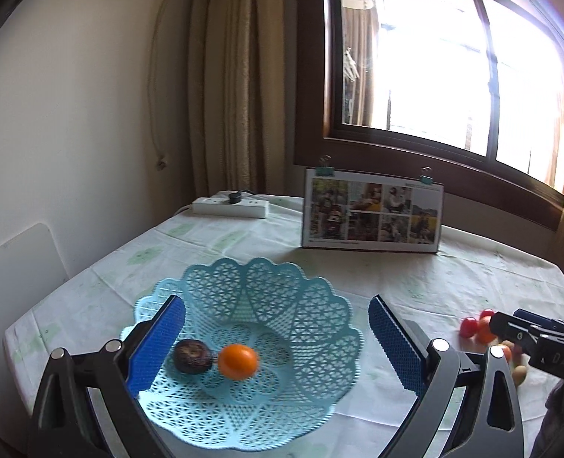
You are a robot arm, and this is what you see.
distance camera the spot at pixel (152,152)
Measure in centimetres. Number only.
68.8
Estimate how far the spot at pixel (240,307) lies from the spot at pixel (117,345) in the physical scene. Measure in centimetres. Number only.
21.0
Is the spot at pixel (240,307) farther from the camera than the spot at pixel (437,223), or is it the other way around?
spot at pixel (437,223)
